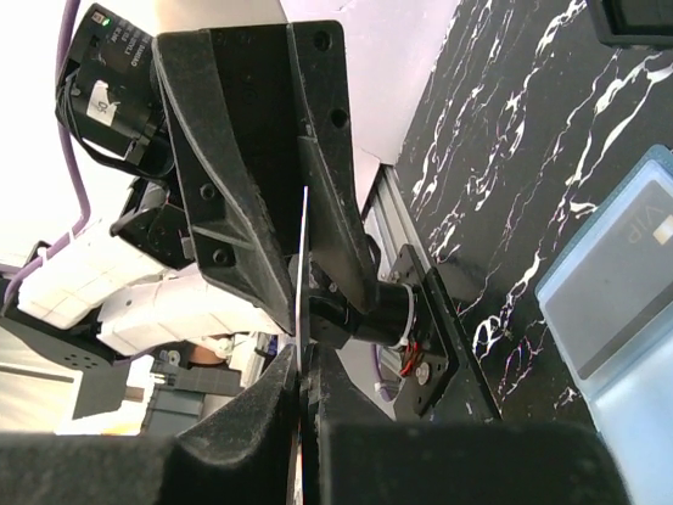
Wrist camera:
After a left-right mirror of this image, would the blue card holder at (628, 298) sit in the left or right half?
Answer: left
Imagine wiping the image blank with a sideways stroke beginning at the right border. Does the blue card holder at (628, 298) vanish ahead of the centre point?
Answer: yes
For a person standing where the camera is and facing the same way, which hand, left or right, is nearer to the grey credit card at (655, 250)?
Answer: right
